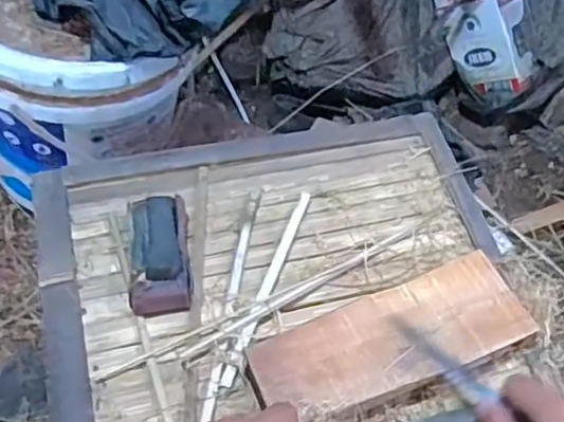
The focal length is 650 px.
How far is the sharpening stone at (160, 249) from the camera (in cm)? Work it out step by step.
Edge pixels: (160, 195), (160, 315)
Actual size: about 10.0 cm
Apparent size = 315 - 195 = 120 px
Depth = focal length * actual size / apparent size = 650 * 10.0 / 120 = 54.2 cm
